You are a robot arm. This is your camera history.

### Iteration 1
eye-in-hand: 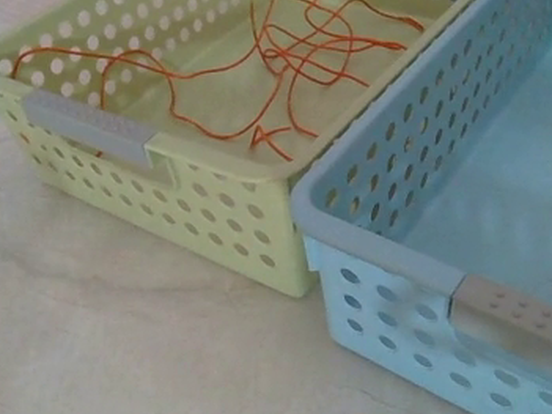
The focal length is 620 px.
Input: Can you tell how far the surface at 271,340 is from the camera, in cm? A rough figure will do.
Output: 27 cm
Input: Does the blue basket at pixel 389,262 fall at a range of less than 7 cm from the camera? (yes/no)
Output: no

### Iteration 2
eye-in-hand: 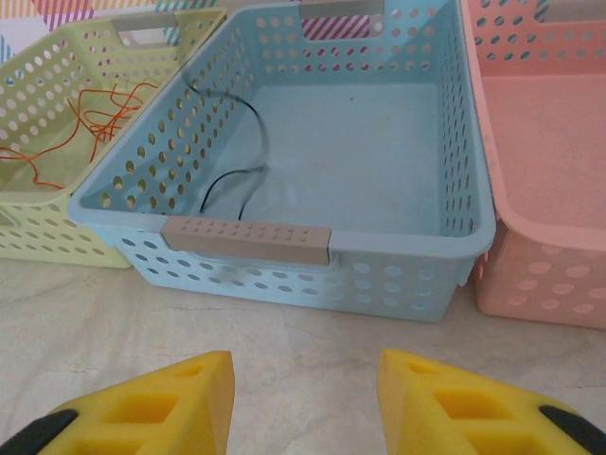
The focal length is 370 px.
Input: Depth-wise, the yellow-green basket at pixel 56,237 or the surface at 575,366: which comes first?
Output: the surface at 575,366
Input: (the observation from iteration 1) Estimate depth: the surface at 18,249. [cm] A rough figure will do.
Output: 33 cm
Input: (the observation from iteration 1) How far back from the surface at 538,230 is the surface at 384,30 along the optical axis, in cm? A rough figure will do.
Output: 16 cm
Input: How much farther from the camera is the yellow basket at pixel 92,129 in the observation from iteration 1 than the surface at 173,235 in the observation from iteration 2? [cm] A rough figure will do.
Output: 9 cm
